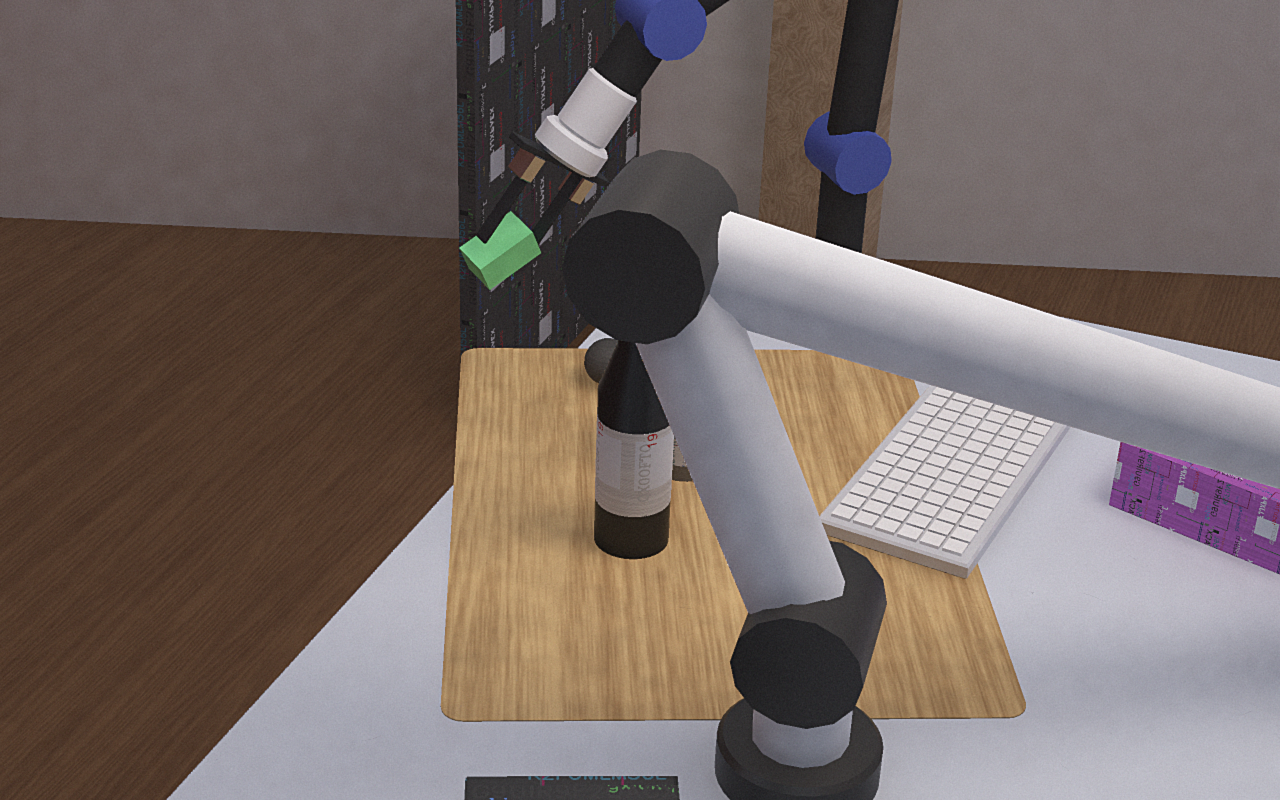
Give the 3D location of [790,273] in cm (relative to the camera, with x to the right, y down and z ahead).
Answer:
(8.9, -7.5, 115.8)

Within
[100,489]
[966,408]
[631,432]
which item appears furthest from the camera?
[100,489]

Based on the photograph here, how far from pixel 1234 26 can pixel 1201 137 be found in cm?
24.0

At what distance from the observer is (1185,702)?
1.410 m

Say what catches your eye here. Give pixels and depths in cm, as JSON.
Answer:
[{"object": "keyboard", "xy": [943, 481], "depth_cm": 162.6}]

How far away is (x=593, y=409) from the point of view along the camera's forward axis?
1.739 meters

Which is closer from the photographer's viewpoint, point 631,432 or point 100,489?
point 631,432

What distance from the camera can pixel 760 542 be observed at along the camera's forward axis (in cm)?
120.5

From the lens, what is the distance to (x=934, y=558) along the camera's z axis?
153.5cm

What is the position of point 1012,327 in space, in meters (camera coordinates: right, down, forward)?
(0.231, -0.045, 1.212)

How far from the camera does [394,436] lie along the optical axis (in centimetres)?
349.5

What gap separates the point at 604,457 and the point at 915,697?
300mm

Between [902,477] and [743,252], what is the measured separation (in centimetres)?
52.6

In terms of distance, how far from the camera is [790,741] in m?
1.273

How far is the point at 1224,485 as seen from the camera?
1555mm

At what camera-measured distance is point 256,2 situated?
3960 millimetres

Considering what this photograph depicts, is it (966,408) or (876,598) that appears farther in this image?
(966,408)

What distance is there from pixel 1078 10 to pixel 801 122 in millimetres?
637
